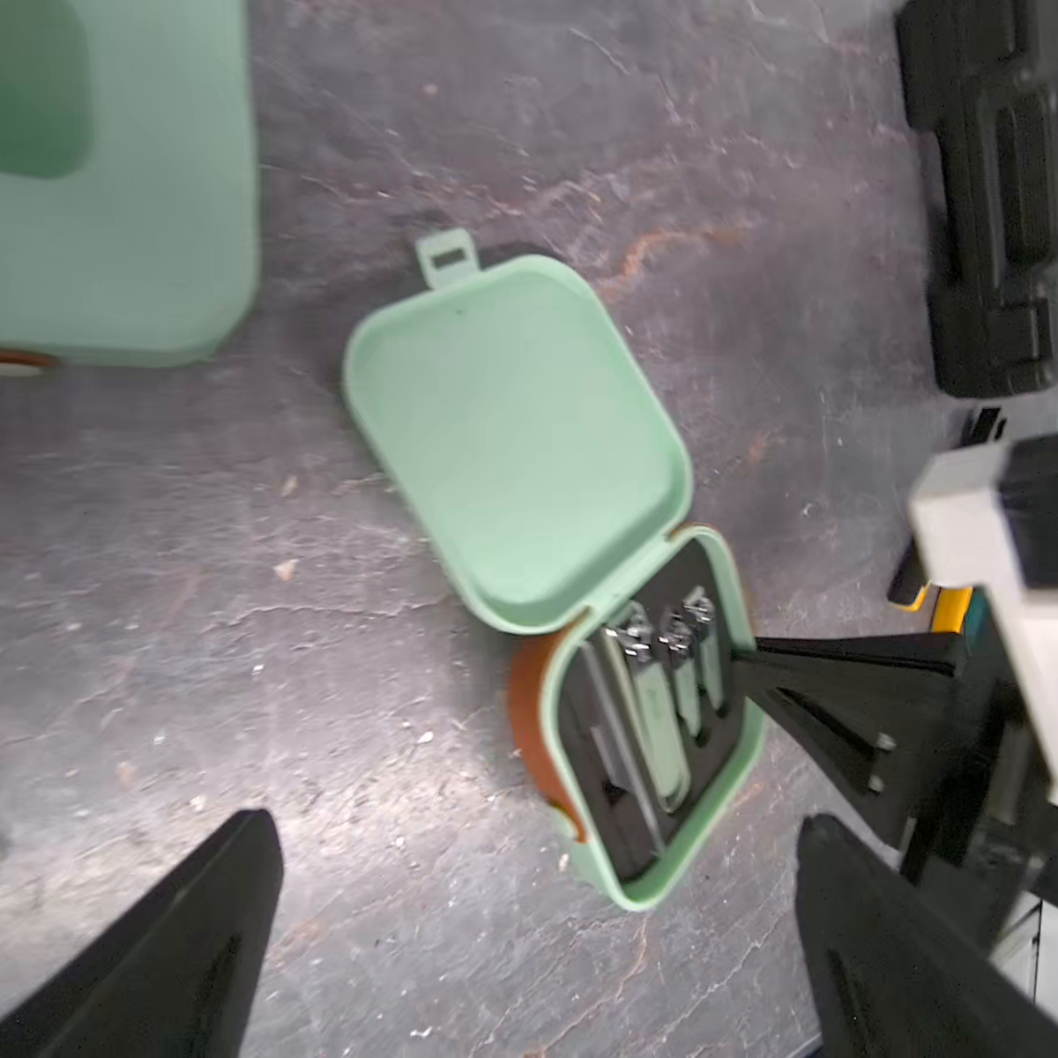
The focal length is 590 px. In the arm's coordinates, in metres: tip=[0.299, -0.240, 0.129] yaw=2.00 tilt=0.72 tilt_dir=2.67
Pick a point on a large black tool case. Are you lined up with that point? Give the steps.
Large black tool case: pixel (1015, 71)
Going straight down, the gripper lands at: (328, 666)
Gap right in the picture ≈ 0.352 m
Gap up in the picture ≈ 0.263 m
Picture right, in the arm's axes = (cos(yaw), sin(yaw)) = (cos(2.00), sin(2.00)) = (-0.416, 0.909)
Picture up, in the arm's axes = (-sin(yaw), cos(yaw)) = (-0.909, -0.416)
Move = gap right × picture right + gap up × picture up = 0.352 × (-0.416, 0.909) + 0.263 × (-0.909, -0.416) = (-0.385, 0.211) m
New position = tip + move = (0.299, -0.240) + (-0.385, 0.211) = (-0.086, -0.029) m
Distance to move = √((-0.385)² + 0.211²) = 0.439 m
Lined up (within 0.02 m)? 0.439 ≥ 0.02, so no
